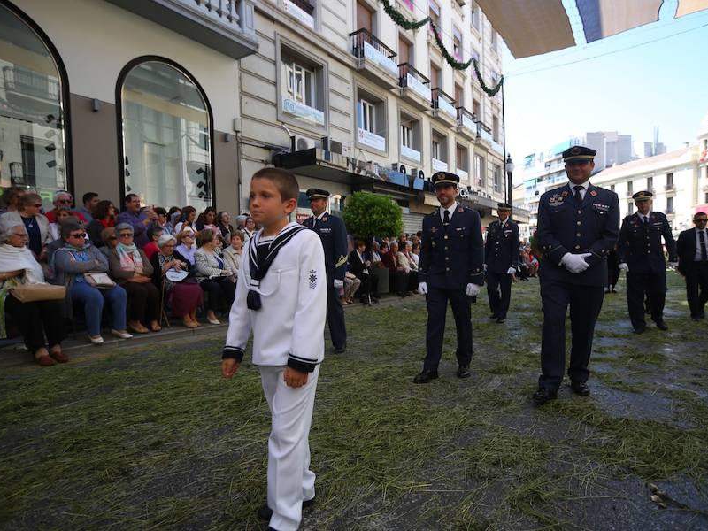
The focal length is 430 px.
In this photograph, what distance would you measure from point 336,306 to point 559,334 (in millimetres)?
2849

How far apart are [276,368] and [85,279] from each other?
17.7 ft

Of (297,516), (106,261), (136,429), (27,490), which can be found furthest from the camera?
(106,261)

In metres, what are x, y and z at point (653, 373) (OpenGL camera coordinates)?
(3.30, -1.19, -4.68)

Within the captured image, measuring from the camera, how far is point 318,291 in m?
2.18

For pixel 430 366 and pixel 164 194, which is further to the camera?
pixel 164 194

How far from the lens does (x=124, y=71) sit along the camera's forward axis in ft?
31.8

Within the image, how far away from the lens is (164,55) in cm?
1046

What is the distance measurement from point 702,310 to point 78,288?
11.0 metres

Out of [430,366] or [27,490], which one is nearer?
[27,490]

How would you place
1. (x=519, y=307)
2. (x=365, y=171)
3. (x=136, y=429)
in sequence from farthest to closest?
(x=365, y=171) → (x=519, y=307) → (x=136, y=429)

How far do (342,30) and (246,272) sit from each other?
53.7 feet

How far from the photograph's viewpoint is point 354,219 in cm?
1184

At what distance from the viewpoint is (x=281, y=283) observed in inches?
86.5

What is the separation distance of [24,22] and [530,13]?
912 centimetres

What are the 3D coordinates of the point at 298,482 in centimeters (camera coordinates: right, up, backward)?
(-27, -108, -214)

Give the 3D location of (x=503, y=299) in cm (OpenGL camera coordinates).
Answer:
(292, -67, -836)

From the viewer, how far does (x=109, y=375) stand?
16.0ft

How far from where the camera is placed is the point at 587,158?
414cm

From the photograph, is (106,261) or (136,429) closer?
(136,429)

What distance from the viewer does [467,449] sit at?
9.70 feet

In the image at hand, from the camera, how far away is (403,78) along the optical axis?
19.3 m

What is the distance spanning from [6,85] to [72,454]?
8.49 m
